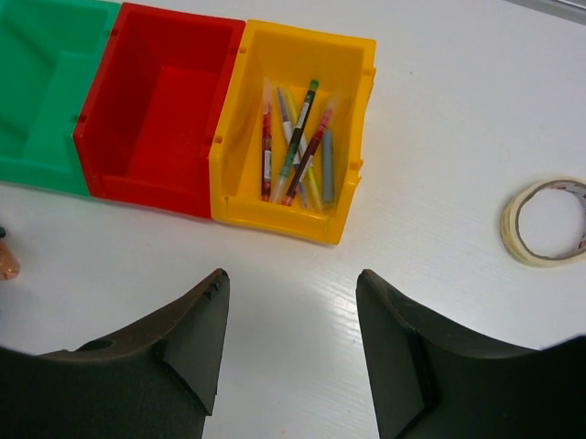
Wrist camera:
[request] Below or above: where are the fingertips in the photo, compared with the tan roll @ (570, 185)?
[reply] Below.
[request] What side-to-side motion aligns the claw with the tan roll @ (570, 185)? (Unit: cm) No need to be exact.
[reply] Right 27cm.
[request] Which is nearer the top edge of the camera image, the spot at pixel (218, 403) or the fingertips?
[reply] The fingertips.
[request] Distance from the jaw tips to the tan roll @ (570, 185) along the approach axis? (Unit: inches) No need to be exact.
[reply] 7in.
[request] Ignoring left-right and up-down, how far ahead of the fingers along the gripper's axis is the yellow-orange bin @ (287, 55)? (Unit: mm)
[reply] 265mm.
